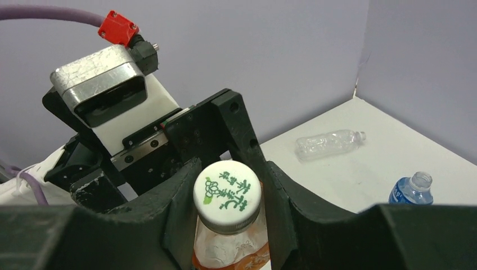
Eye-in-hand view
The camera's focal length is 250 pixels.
[request] If the cap at pixel (227, 188) were nudged slightly to the left from the camera's view, would the cap at pixel (227, 188) and the small blue-labelled bottle at pixel (411, 190) end up further apart or closer together?
[reply] further apart
[request] Switching sharp focus from the cap at pixel (227, 188) to the small blue-labelled bottle at pixel (411, 190), should the focus distance move farther or nearer?
[reply] farther
[request] To get rid of the small blue-labelled bottle at pixel (411, 190) with a single half-width crop, which side should I cut away, right or left?
[reply] right
